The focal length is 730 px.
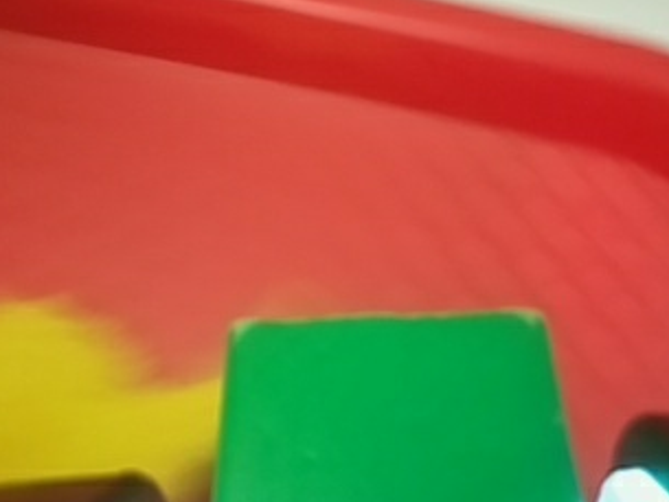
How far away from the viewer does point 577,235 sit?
0.444ft

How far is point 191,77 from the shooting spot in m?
0.15

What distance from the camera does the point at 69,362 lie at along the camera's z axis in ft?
0.42

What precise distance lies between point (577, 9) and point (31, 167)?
129 mm

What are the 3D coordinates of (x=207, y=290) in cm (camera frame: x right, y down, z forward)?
(-2.3, 0.7, 13.3)

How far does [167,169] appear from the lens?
142 millimetres

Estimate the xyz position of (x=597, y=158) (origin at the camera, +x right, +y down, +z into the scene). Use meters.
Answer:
(0.053, -0.019, 0.142)

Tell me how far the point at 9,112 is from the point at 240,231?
5.5 centimetres

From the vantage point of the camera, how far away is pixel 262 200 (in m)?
0.14

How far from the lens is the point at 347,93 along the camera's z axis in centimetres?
14.8

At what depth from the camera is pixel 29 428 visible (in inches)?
4.81

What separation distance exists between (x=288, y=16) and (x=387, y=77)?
0.02m

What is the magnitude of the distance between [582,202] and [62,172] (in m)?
0.10

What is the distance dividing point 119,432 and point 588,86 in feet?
0.35

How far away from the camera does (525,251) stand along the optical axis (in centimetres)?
13.4

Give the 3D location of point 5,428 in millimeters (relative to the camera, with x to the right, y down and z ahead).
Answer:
(-55, 29, 122)

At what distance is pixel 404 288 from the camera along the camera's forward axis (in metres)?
0.13

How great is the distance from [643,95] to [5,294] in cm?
12.4
